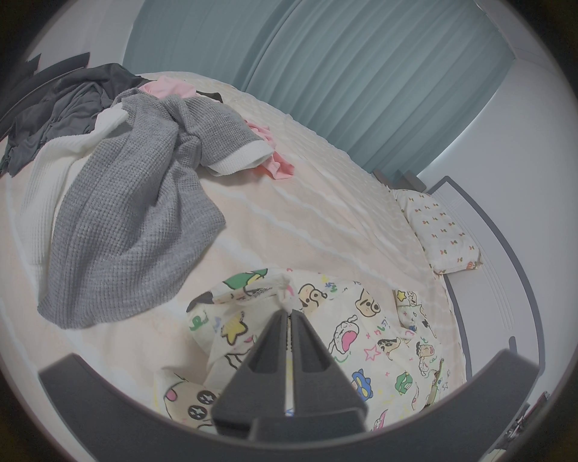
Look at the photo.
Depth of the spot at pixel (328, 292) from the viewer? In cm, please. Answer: 17.3 cm
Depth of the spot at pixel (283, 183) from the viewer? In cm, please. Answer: 29.3 cm
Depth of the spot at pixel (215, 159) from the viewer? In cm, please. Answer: 17.3 cm
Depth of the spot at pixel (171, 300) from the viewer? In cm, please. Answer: 10.4 cm
